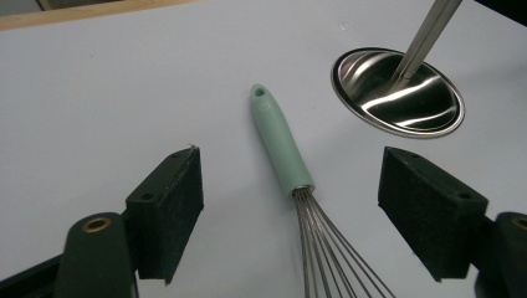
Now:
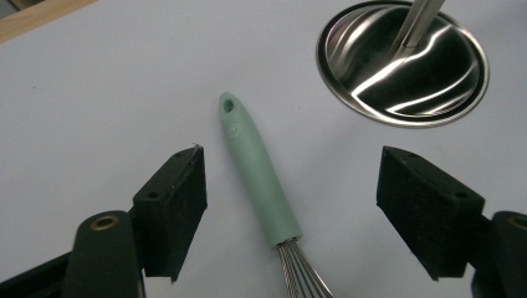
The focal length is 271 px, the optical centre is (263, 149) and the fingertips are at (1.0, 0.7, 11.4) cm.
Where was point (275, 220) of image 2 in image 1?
[291, 165]
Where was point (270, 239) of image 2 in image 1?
[285, 187]
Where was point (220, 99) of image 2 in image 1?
[252, 89]
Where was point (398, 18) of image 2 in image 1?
[396, 60]
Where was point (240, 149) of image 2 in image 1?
[267, 120]
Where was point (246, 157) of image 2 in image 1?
[272, 125]
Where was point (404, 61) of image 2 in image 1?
[402, 89]
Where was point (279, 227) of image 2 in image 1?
[294, 173]
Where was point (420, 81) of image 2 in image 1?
[414, 103]
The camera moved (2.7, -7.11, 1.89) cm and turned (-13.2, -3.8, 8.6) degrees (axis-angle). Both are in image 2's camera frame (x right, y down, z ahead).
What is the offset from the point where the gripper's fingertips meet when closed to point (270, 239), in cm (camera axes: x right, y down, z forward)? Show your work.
Match in image 1: (285, 187)
Lens distortion: small
Corrected for the turn = (285, 187) rotated by (13.2, 3.8, -8.6) degrees = (304, 119)
Disparity in y = 119 - 239 = -120 px
Pixels from centre = 119 - 149 = -30 px
Depth = (focal length * move down - pixels from centre * move ahead) / disparity = (271 * (-7.11) - (-30) * 1.89) / (-120) = (-1926.81 - (-56.7)) / (-120) = -1870.11 / (-120) = 15.6 cm
Right of the camera = (x - centre x) * depth / focal length = (270 - 263) * 15.6 / 271 = 0.4 cm
Down from the camera = (y - centre y) * depth / focal length = (239 - 149) * 15.6 / 271 = 5.2 cm
From the fingertips = (right, down, depth) - fingertips = (0.4, 5.2, 15.6) - (1.0, 0.7, 11.4) = (-0.6, 4.5, 4.2) cm
Is that point where the fingertips would close? no
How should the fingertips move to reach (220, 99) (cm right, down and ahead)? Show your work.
Match in image 1: (252, 89)
Lens distortion: small
Corrected for the turn = (252, 89) rotated by (13.2, 3.8, -8.6) degrees = (255, 20)
Disparity in y = 20 - 99 = -79 px
Pixels from centre = 20 - 149 = -129 px
Depth = (focal length * move down - pixels from centre * move ahead) / disparity = (271 * (-7.11) - (-129) * 1.89) / (-79) = (-1926.81 - (-243.81)) / (-79) = -1683 / (-79) = 21.3 cm
Right of the camera = (x - centre x) * depth / focal length = (220 - 263) * 21.3 / 271 = -3.4 cm
Down from the camera = (y - centre y) * depth / focal length = (99 - 149) * 21.3 / 271 = -3.9 cm
From the fingertips = (right, down, depth) - fingertips = (-3.4, -3.9, 21.3) - (1.0, 0.7, 11.4) = (-4.4, -4.6, 9.9) cm
Is that point where the fingertips would close? no
